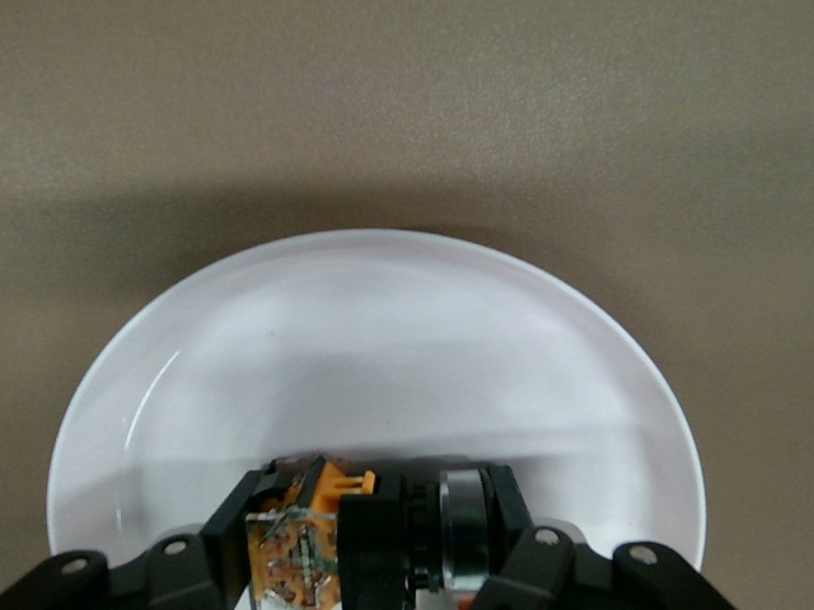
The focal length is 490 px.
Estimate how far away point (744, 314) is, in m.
0.141
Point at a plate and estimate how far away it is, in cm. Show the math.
Position in the image: (365, 346)
Edges: (74, 396), (675, 398)
Apparent size = sqrt((675 - 74)**2 + (398 - 396)**2) = 601 px
True size ~ 15.6 cm
Distance = focal length * true size / apparent size = 490 * 15.6 / 601 = 12.7 cm
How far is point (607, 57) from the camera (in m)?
0.124
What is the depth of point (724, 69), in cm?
12.5
